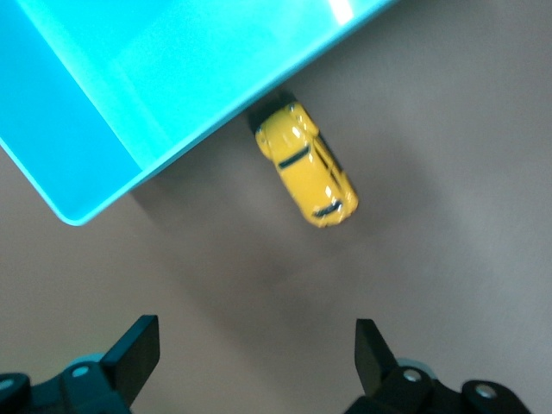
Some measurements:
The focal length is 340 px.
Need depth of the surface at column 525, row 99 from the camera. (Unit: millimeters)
246 mm

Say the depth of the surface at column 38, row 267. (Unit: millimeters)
386 mm

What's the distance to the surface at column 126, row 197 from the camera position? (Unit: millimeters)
333 mm

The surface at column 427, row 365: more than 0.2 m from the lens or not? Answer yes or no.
yes

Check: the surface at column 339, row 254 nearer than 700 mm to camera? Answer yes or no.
yes

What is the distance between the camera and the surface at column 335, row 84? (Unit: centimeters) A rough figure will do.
27 cm

